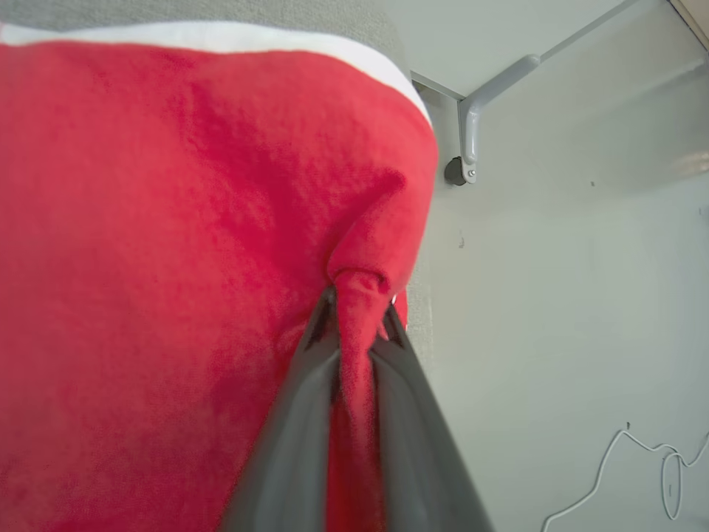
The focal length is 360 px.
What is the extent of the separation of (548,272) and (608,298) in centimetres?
31.4

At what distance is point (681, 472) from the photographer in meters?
1.277

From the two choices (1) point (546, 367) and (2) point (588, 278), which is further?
(2) point (588, 278)

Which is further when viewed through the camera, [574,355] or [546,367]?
[574,355]

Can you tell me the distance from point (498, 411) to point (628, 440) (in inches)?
25.28

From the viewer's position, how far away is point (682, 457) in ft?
4.266

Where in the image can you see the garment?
(88,259)

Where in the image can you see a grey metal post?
(474, 110)

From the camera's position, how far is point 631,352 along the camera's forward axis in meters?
1.192

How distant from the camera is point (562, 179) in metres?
1.118

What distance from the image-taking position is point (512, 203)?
3.178 feet

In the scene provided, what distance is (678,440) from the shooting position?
1.319 m

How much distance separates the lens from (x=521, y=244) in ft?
3.172

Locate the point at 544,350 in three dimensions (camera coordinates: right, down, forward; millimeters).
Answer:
(480, 214, 941)

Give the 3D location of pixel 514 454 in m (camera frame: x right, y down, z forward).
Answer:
(0.358, 0.422, 0.828)

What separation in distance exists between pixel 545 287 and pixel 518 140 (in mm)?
408

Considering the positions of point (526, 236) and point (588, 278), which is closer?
point (526, 236)

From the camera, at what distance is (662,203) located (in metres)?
1.588

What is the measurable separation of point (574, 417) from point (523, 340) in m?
0.288
